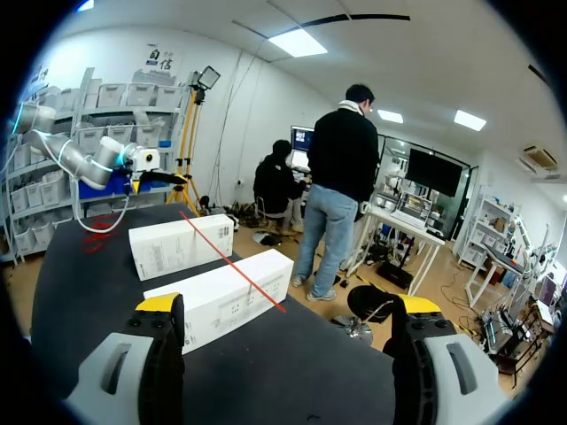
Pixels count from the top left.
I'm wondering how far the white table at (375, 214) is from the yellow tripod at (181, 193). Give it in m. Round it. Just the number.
1.97

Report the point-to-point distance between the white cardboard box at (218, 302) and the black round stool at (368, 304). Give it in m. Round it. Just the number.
0.83

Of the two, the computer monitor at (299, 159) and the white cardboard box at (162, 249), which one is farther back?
computer monitor

